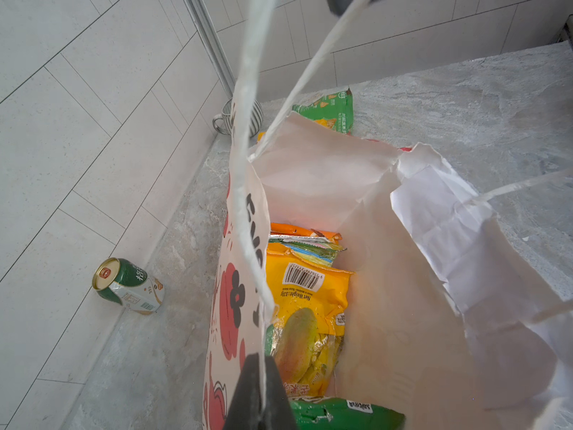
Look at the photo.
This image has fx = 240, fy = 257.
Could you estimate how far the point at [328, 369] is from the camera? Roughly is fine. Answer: Close to 29 cm.
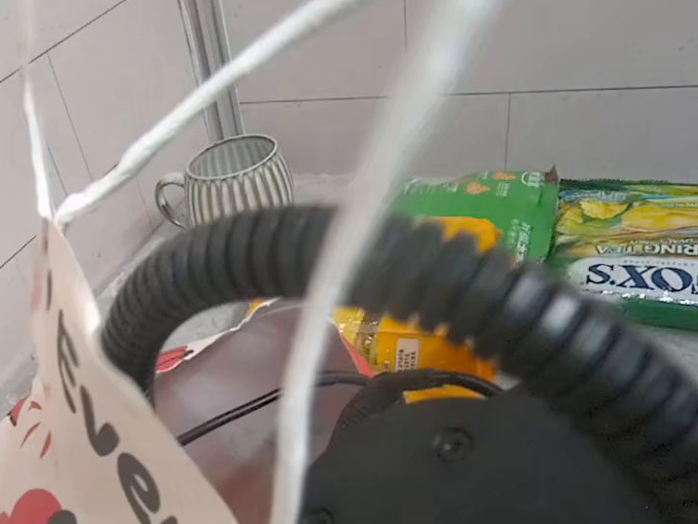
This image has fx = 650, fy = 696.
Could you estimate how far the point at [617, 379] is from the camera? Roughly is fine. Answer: Close to 7 cm.
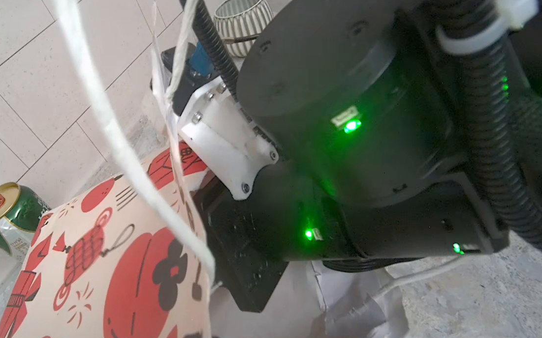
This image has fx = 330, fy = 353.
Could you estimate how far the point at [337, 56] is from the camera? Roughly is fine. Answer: Close to 10 cm.
